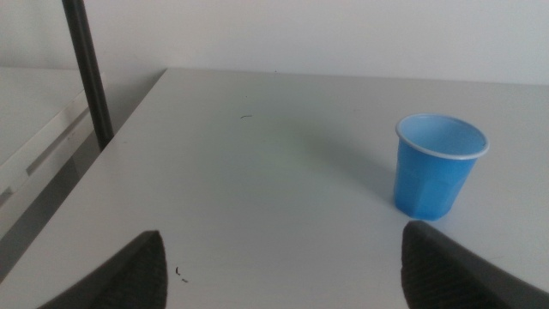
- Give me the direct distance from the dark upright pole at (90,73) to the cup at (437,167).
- 0.359 metres or so.
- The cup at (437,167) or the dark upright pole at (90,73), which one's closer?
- The cup is closer to the camera.
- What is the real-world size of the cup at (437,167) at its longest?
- Approximately 0.093 metres.
